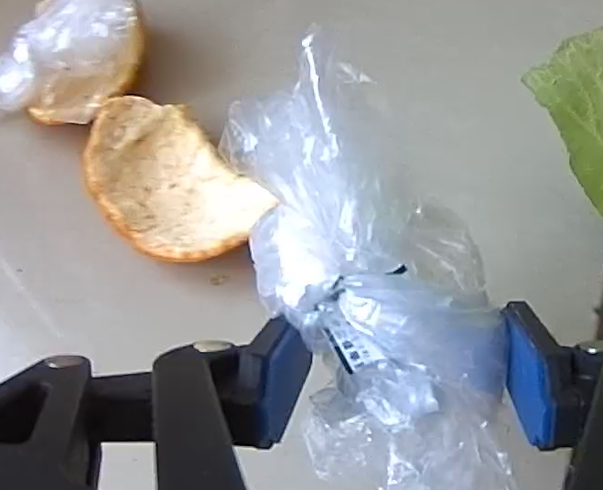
A string stretched from the point at [128, 308] to the point at [295, 51] would measure 13.6 cm.
The estimated depth of the point at [563, 332] from the camera is 23.3 cm.
Measured from the camera, the farther of the point at [295, 51] and the point at [557, 478] is the point at [295, 51].
The point at [448, 96] sits deeper in the scene than the point at [128, 308], by 4.8 cm.
